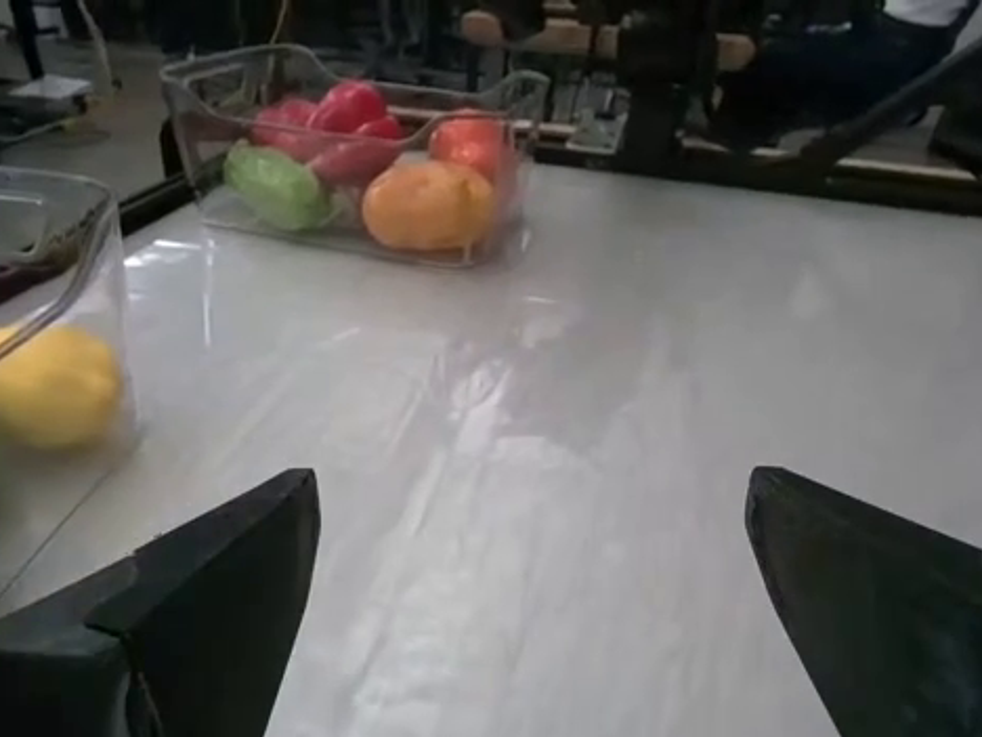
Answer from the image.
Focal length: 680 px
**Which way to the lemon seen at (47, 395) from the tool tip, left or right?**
Left

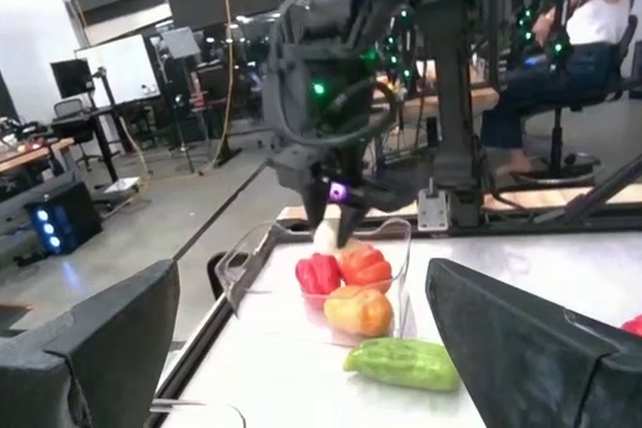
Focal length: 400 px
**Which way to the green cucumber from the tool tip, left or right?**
Right

